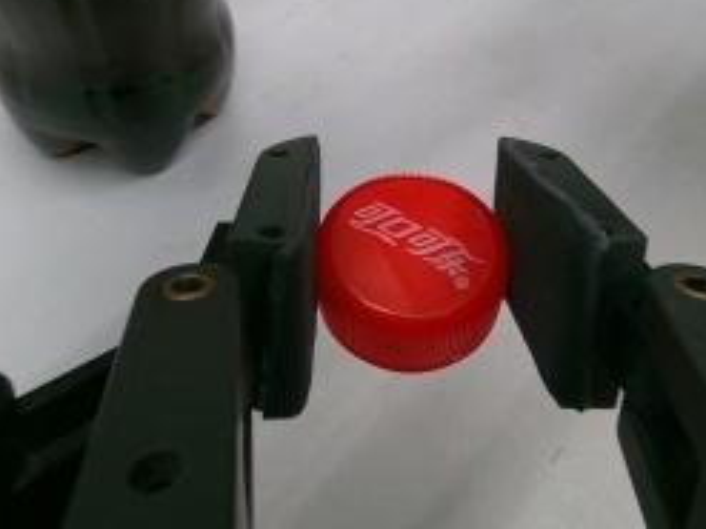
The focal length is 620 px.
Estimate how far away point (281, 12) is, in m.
0.220
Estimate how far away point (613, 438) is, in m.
0.143
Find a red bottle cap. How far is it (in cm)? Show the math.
Location: (413, 270)
Edge pixels: (413, 175), (413, 373)
Size in pixels = 373 - 175 = 198 px
Actual size ≈ 2.9 cm
Distance = focal length × actual size / size in pixels = 620 × 2.9 / 198 = 9.1 cm
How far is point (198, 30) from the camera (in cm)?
14.4
